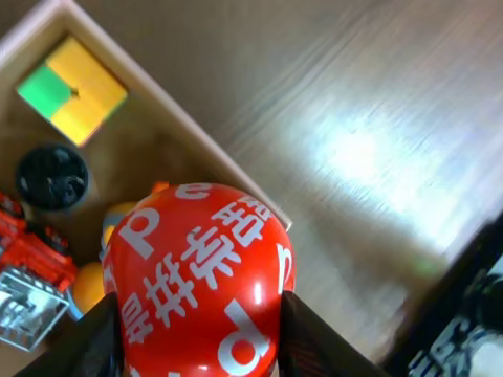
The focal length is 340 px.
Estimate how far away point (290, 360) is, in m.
0.080
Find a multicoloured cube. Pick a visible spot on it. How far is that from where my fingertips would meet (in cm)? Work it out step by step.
Where the fingertips would meet: pixel (200, 310), depth ≈ 9.5 cm
Multicoloured cube: pixel (70, 89), depth ≈ 21.7 cm
Forward = object depth − fingertip depth = 21.7 − 9.5 = 12.2 cm
Right of the fingertips ≈ -8.4 cm
Down from the fingertips ≈ -9.8 cm
Straight-line distance = √(forward² + right² + down²) = √(12.2² + (-8.4)² + (-9.8)²) = 17.8 cm
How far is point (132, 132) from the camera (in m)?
0.281
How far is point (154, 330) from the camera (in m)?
0.077
